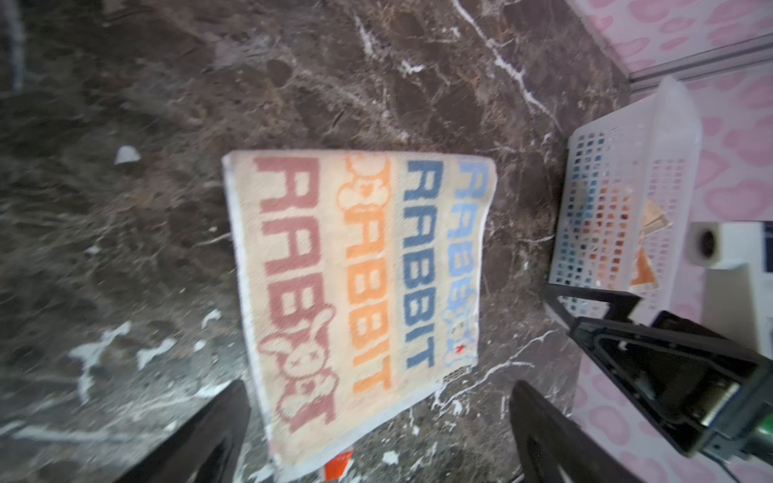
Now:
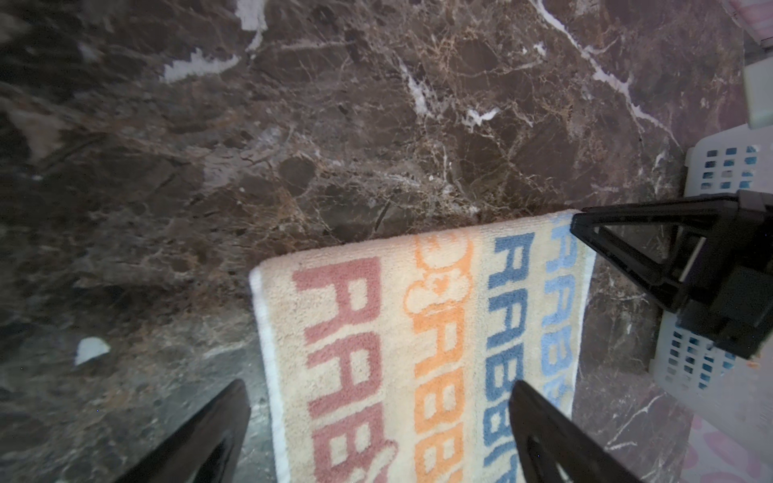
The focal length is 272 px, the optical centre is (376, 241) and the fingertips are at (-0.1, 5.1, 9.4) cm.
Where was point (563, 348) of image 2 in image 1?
[466, 257]
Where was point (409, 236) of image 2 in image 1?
[343, 148]
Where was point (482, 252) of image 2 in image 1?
[398, 169]
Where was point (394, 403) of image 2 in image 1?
[331, 275]
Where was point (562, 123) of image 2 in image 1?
[472, 89]
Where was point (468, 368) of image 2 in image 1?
[389, 259]
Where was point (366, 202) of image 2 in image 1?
[327, 106]
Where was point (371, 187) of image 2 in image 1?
[331, 96]
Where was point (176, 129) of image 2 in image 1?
[199, 17]
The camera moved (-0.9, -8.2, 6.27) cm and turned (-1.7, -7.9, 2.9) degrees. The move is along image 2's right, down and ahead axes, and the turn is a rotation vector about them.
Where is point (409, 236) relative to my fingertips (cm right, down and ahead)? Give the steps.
Same point in image 1: (343, 148)
Lens distortion: small, but non-square pixels can throw off triangulation
Depth ≈ 15.1 cm
Right of the camera = (x − centre x) × depth / focal length = (409 − 376) × 15.1 / 272 = 1.8 cm
Down from the camera = (y − centre y) × depth / focal length = (236 − 241) × 15.1 / 272 = -0.3 cm
Offset = (right, down, depth) − fingertips = (1.8, -0.3, 15.1) − (-0.1, 5.1, 9.4) = (1.9, -5.4, 5.7) cm
Is that point where the fingertips would close? no
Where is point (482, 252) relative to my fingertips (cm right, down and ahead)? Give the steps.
Same point in image 1: (398, 169)
Lens distortion: small, but non-square pixels can throw off triangulation
Depth ≈ 17.4 cm
Right of the camera = (x − centre x) × depth / focal length = (482 − 376) × 17.4 / 272 = 6.8 cm
Down from the camera = (y − centre y) × depth / focal length = (252 − 241) × 17.4 / 272 = 0.7 cm
Offset = (right, down, depth) − fingertips = (6.8, 0.7, 17.4) − (-0.1, 5.1, 9.4) = (6.9, -4.4, 8.0) cm
Is that point where the fingertips would close? no
